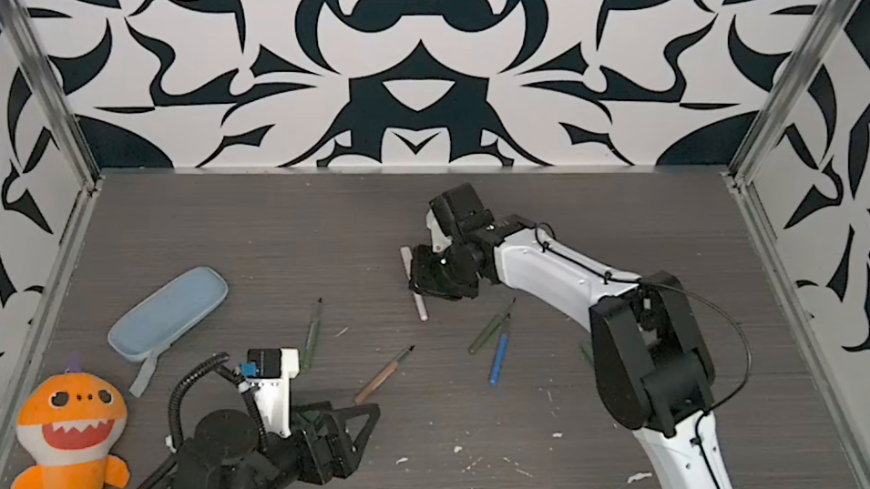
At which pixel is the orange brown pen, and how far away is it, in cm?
(390, 368), 98.1 cm
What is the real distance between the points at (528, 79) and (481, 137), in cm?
15.1
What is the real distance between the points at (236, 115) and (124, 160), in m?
0.251
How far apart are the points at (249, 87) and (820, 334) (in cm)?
100.0
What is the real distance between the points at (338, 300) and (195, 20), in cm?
48.6
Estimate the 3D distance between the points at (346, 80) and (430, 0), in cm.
19.7
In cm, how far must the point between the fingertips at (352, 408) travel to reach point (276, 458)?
12.7
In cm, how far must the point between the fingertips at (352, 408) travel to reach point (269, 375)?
13.0
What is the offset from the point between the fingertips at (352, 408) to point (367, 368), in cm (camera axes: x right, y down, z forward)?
1.2, -1.2, 19.2
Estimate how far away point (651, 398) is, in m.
0.626
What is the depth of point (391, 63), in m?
1.125
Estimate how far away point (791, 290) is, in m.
1.152
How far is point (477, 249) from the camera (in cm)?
82.9
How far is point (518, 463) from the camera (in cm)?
90.4
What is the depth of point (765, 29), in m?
1.077
